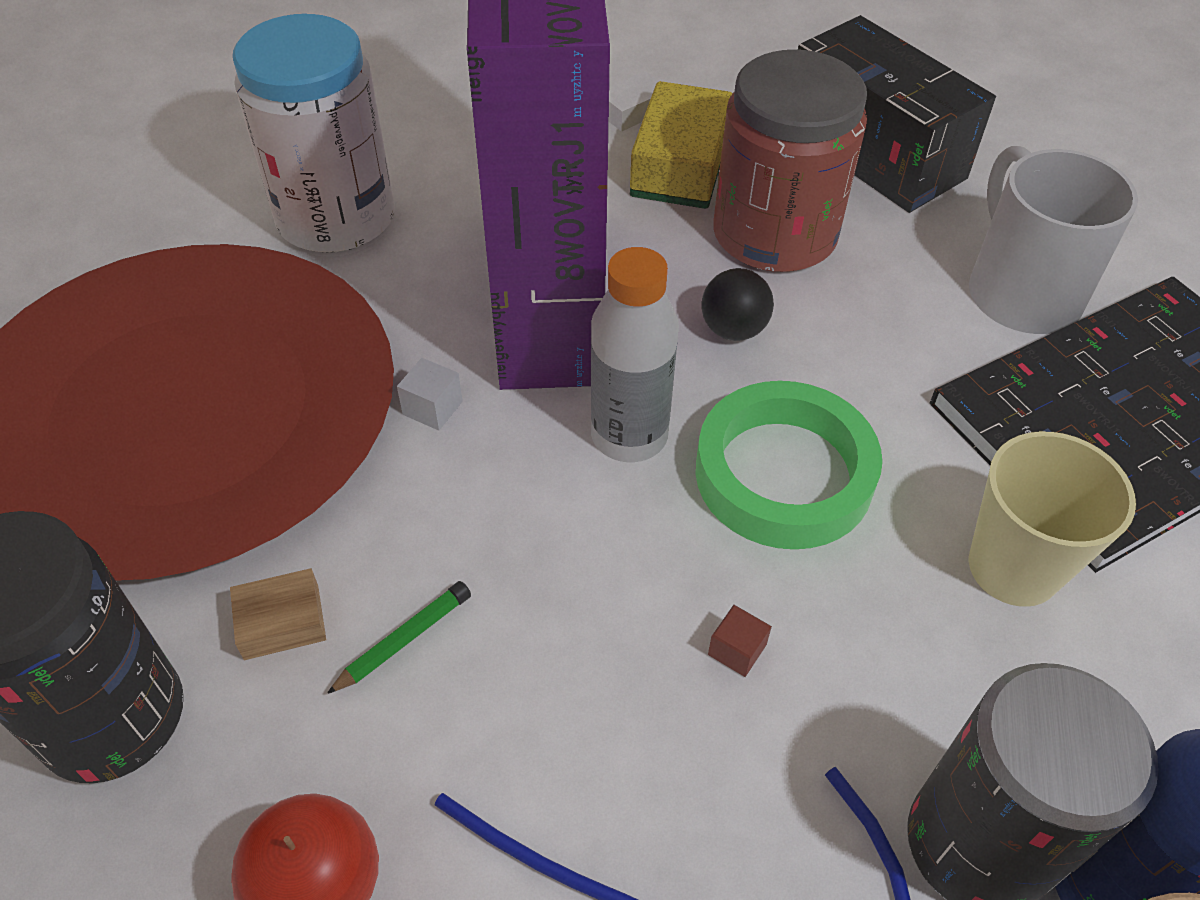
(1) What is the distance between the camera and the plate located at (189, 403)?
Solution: roughly 26 inches
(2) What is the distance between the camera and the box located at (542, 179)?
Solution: roughly 21 inches
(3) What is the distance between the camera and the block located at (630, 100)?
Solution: roughly 32 inches
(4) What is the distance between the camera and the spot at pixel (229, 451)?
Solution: roughly 25 inches
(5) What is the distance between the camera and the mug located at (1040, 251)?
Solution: roughly 26 inches
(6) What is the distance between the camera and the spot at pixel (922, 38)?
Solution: roughly 36 inches
